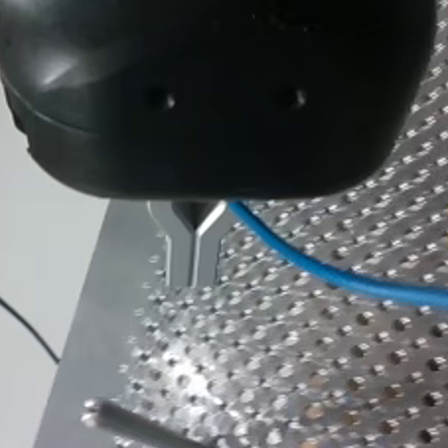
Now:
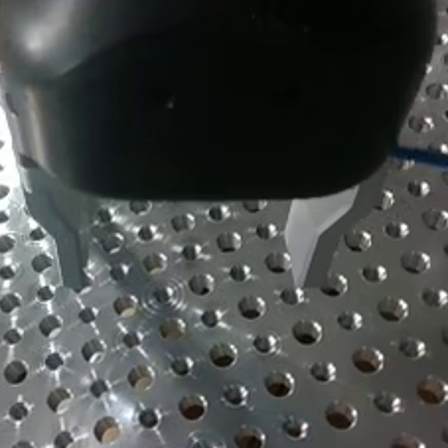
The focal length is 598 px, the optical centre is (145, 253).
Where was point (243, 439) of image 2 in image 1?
out of view
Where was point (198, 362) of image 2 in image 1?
out of view
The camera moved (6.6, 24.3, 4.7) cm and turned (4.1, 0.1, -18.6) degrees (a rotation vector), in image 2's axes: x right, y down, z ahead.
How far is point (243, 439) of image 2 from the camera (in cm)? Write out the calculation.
Same point in image 1: out of view, so can't triangulate
Depth ≈ 18.6 cm
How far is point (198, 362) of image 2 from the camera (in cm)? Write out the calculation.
Same point in image 1: out of view, so can't triangulate
Depth ≈ 19.9 cm
